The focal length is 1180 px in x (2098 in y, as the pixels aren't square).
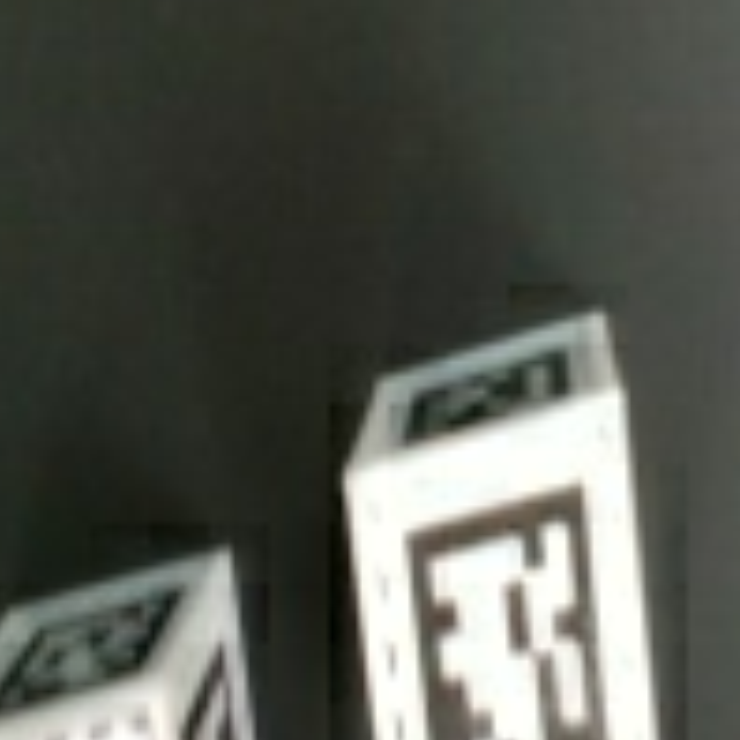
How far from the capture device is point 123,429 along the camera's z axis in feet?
0.535

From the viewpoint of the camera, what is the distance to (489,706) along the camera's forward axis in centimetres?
13.0

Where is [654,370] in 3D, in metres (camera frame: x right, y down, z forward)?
(0.038, 0.000, 0.153)

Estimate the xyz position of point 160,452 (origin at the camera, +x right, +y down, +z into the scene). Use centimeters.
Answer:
(-2.8, 0.6, 16.3)

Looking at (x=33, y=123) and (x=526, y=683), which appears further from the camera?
(x=33, y=123)

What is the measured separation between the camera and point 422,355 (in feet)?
0.516

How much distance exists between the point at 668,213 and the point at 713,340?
11 mm

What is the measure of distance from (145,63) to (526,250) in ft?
0.167

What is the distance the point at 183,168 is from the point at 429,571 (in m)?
0.051

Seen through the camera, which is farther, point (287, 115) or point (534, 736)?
point (287, 115)

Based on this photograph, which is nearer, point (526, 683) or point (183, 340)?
point (526, 683)

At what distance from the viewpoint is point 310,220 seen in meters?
0.157

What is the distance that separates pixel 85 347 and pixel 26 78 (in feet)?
0.068

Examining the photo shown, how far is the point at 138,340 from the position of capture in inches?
6.36

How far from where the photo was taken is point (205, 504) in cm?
16.2

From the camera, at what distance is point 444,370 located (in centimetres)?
15.4

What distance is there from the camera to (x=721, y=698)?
0.156 m

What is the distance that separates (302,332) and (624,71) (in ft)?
0.152

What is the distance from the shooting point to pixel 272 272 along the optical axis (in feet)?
0.520

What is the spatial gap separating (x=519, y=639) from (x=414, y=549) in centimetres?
1.3

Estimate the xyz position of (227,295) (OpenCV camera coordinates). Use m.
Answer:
(-0.018, -0.005, 0.160)
